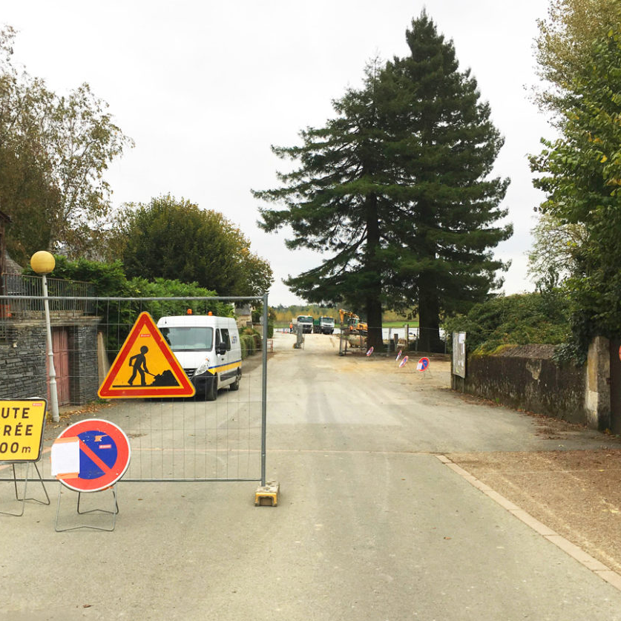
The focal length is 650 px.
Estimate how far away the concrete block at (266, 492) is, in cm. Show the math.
Edge pixels: (271, 480), (271, 506)
Actual size ≈ 27.8 cm
Size in the image = 506 − 480 = 26 px
Depth = focal length × actual size / size in the image = 650 × 27.8 / 26 = 695.0 cm
